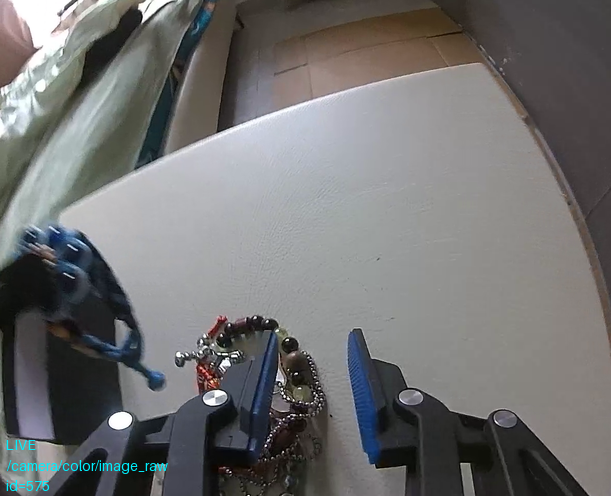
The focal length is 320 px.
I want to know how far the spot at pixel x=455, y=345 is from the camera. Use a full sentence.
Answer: The spot at pixel x=455, y=345 is at a depth of 12.2 centimetres.
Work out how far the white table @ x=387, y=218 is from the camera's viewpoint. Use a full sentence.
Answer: The white table @ x=387, y=218 lies at roughly 15.6 centimetres from the camera.
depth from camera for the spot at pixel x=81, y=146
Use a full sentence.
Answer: The camera sees the spot at pixel x=81, y=146 at a depth of 36.6 centimetres.
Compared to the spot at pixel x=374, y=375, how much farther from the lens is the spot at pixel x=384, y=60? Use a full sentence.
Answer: Measured from the camera, the spot at pixel x=384, y=60 sits behind the spot at pixel x=374, y=375 by 75.3 centimetres.
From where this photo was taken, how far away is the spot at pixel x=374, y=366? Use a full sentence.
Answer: In this image, the depth of the spot at pixel x=374, y=366 is roughly 9.3 centimetres.
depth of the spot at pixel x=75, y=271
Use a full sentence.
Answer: The spot at pixel x=75, y=271 has a depth from the camera of 9.6 centimetres.
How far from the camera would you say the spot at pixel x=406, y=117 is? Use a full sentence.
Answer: The depth of the spot at pixel x=406, y=117 is 17.6 centimetres.
